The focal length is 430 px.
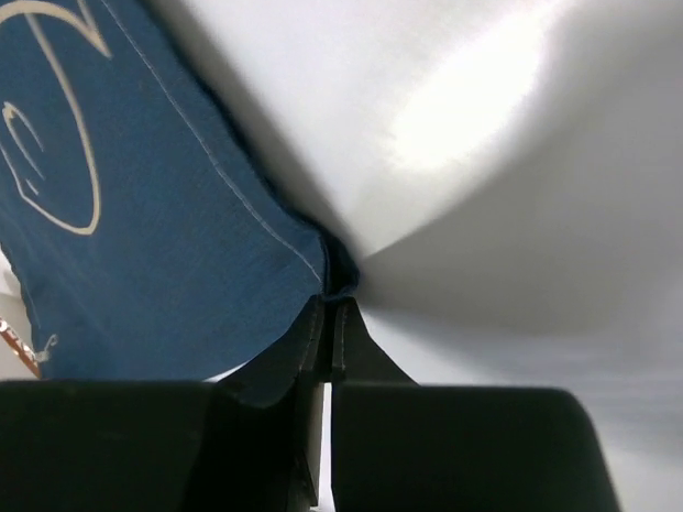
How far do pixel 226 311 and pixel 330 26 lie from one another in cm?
14.0

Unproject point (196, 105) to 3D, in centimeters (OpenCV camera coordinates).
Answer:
(-4.9, -5.1, 14.6)

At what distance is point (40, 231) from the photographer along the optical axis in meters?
0.322

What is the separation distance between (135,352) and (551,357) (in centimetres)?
28.8

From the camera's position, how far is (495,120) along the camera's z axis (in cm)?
8.9

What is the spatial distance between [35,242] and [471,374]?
35.1cm

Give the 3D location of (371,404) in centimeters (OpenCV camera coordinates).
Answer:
(0.2, 1.1, 3.3)

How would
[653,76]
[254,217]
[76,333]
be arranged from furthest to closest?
[76,333] → [254,217] → [653,76]

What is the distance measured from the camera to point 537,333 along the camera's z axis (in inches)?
4.23

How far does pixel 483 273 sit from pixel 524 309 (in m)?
0.014

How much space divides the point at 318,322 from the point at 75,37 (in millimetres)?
156

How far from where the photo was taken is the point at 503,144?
0.090m

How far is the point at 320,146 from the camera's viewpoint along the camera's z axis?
0.119m

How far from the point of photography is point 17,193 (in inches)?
12.09

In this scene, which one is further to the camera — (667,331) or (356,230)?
(356,230)

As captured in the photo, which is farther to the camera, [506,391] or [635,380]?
[635,380]

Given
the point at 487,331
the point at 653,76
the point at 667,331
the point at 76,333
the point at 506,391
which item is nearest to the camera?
the point at 506,391

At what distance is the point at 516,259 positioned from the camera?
10.2 centimetres

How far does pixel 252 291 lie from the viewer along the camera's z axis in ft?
0.591

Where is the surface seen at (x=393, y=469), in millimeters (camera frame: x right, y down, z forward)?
(4, 15, 30)

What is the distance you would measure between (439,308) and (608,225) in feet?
0.171

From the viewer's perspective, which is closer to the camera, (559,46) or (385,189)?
(559,46)

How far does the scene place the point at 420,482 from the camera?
1.15 inches
